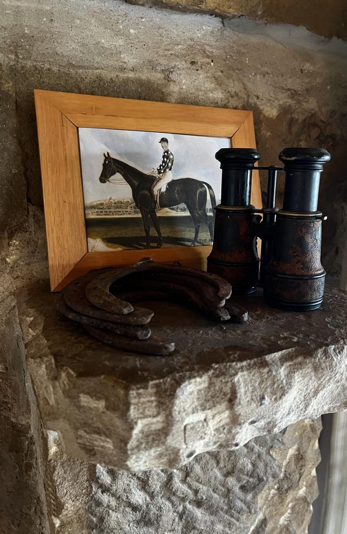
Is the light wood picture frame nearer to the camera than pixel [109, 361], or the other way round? Pixel [109, 361] is in front.
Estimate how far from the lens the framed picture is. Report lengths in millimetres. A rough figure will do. Its depth is about 611 mm.
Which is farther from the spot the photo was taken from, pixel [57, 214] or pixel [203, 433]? Pixel [57, 214] is the farther one.
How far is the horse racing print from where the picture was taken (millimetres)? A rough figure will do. That's 621 mm.
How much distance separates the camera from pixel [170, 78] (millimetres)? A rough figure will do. 643 mm from the camera.
